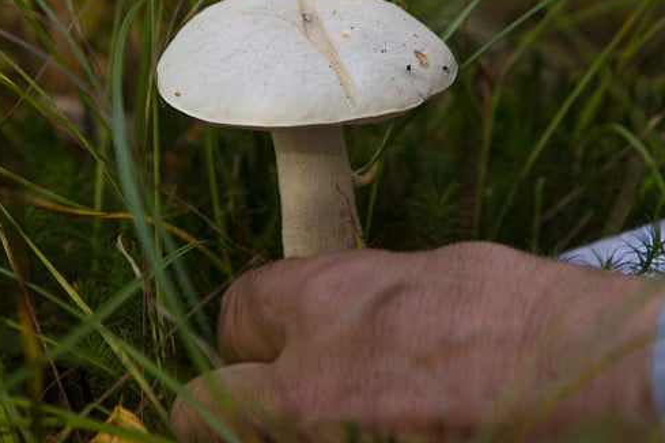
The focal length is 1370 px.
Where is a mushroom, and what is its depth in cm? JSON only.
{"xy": [305, 90], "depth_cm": 35.4}
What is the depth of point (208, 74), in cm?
36.5
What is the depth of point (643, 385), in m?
0.303
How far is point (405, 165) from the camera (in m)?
0.517
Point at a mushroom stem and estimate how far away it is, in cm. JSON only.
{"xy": [316, 190], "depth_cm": 40.2}
